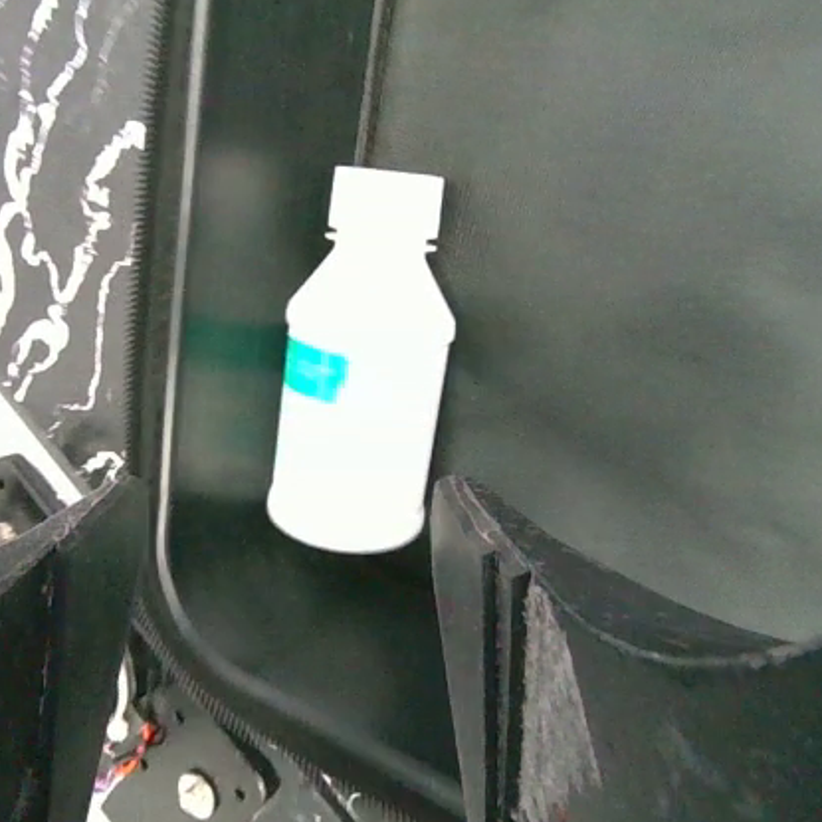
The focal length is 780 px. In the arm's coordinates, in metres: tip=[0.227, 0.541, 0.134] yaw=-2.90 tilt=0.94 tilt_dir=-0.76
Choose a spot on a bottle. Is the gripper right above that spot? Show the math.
Bottle: pixel (363, 387)
Spot straight below the gripper: (494, 424)
Offset right in the image ≈ -0.016 m
Offset up in the image ≈ 0.014 m
Image right, in the arm's axes = (cos(yaw), sin(yaw)) = (cos(-2.90), sin(-2.90)) = (-0.971, -0.239)
Image up, in the arm's axes = (-sin(yaw), cos(yaw)) = (0.239, -0.971)
Move = offset right * image right + offset up * image up = -0.016 * (-0.971, -0.239) + 0.014 * (0.239, -0.971) = (0.019, -0.010) m
Target = tip + move = (0.227, 0.541) + (0.019, -0.010) = (0.246, 0.531) m
Distance to move = sqrt(0.019^2 + (-0.010)^2) = 0.021 m
Lined up (within 0.02 m)? 0.021 >= 0.02, so no
